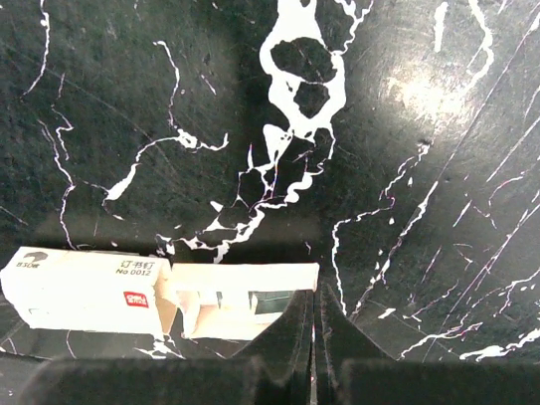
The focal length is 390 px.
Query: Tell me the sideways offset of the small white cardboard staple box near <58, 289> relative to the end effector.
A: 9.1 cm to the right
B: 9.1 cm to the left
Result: B
